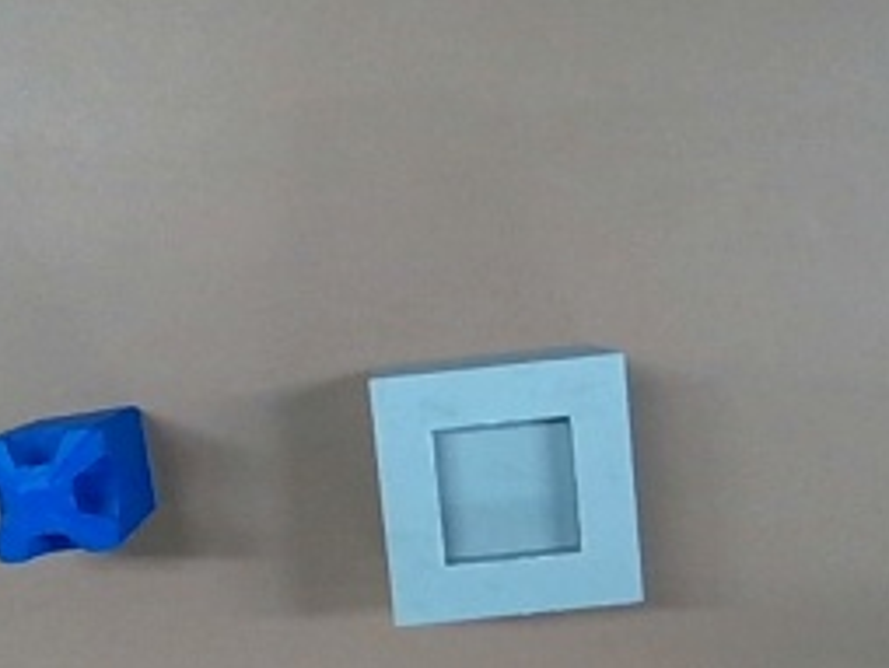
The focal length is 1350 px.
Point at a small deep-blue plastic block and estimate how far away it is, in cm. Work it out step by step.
Location: (75, 484)
Edge pixels: (56, 417), (77, 548)
Apparent size = √((77 − 56)² + (548 − 417)²) = 133 px
Actual size ≈ 4.9 cm
Distance = focal length × actual size ÷ apparent size = 1350 × 4.9 ÷ 133 = 49.7 cm
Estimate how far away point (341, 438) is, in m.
0.56
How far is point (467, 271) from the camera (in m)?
0.55
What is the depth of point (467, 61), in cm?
53.5
